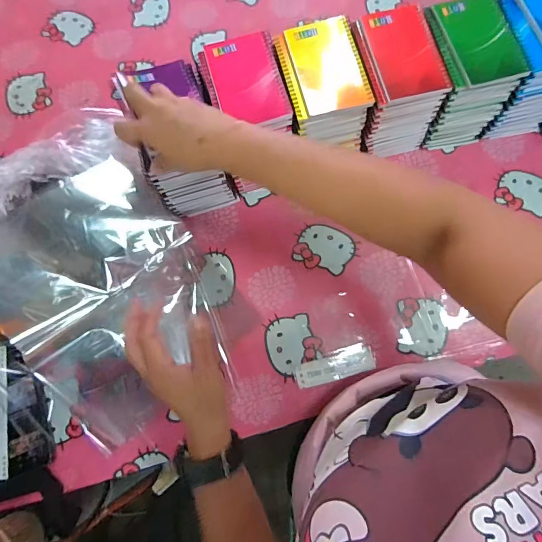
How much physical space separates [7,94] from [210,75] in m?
0.41

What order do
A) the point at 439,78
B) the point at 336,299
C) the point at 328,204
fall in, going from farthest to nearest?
the point at 336,299, the point at 439,78, the point at 328,204

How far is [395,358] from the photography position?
0.50 metres

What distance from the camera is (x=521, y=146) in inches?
21.78

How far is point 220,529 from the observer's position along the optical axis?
0.37 m

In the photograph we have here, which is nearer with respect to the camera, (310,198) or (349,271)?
(310,198)

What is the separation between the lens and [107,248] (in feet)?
1.73

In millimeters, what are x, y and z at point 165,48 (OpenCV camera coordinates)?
(-182, -387, 645)

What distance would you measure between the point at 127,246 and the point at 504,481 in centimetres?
49.2

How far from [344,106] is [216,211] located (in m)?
0.24

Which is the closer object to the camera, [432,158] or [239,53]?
[239,53]

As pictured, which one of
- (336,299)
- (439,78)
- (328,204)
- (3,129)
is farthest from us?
(3,129)

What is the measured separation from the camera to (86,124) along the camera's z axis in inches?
23.41

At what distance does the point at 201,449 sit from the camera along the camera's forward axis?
370mm

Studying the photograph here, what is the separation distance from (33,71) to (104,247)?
14.80 inches

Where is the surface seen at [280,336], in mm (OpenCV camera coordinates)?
(14, 90, 521)

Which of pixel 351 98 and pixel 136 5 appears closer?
pixel 351 98

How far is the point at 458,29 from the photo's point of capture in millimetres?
446

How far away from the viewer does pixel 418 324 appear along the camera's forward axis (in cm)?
50.7

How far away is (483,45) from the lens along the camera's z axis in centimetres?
43.9

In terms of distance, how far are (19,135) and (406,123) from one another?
0.61 m

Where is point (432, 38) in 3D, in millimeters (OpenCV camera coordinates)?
(205, -295, 447)

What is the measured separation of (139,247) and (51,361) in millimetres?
179
